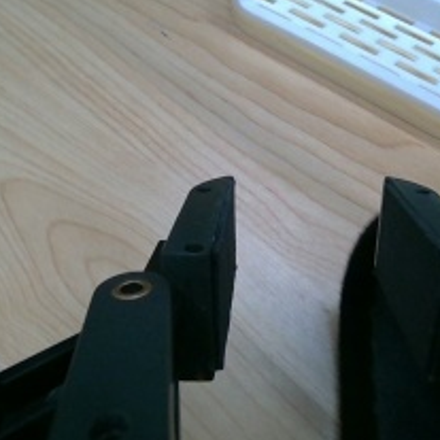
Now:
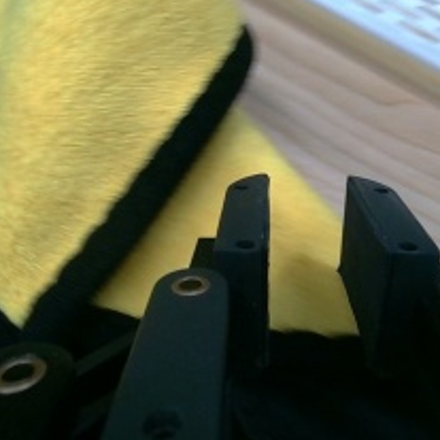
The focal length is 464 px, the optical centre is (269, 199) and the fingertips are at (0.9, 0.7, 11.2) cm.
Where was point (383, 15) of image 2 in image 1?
[380, 57]
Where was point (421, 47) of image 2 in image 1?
[420, 89]
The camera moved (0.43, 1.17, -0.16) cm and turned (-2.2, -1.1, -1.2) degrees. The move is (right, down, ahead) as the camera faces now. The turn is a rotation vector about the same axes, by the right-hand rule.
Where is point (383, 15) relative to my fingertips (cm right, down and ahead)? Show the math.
Match in image 1: (380, 57)
Lens distortion: small
With the camera's turn undone = (380, 57) rotated by (2.2, 1.1, 1.2) degrees = (394, 39)
Parallax in y = 39 - 15 = 24 px
Pixels from centre = 39 - 199 = -160 px
Depth = (focal length * move down - pixels from centre * move ahead) / parallax = (464 * 1.17 - (-160) * (-0.16)) / 24 = (542.88 - 25.6) / 24 = 517.28 / 24 = 21.6 cm
Right of the camera = (x - centre x) * depth / focal length = (383 - 269) * 21.6 / 464 = 5.3 cm
Down from the camera = (y - centre y) * depth / focal length = (15 - 199) * 21.6 / 464 = -8.6 cm
Offset = (right, down, depth) - fingertips = (5.3, -8.6, 21.6) - (0.9, 0.7, 11.2) = (4.4, -9.3, 10.4) cm
Between the fingers? no
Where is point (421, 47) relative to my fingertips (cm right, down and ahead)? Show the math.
Match in image 1: (420, 89)
Lens distortion: small
With the camera's turn undone = (420, 89) rotated by (2.2, 1.1, 1.2) degrees = (434, 73)
Parallax in y = 73 - 47 = 26 px
Pixels from centre = 73 - 199 = -126 px
Depth = (focal length * move down - pixels from centre * move ahead) / parallax = (464 * 1.17 - (-126) * (-0.16)) / 26 = (542.88 - 20.16) / 26 = 522.72 / 26 = 20.1 cm
Right of the camera = (x - centre x) * depth / focal length = (421 - 269) * 20.1 / 464 = 6.6 cm
Down from the camera = (y - centre y) * depth / focal length = (47 - 199) * 20.1 / 464 = -6.6 cm
Offset = (right, down, depth) - fingertips = (6.6, -6.6, 20.1) - (0.9, 0.7, 11.2) = (5.7, -7.3, 8.9) cm
Between the fingers? no
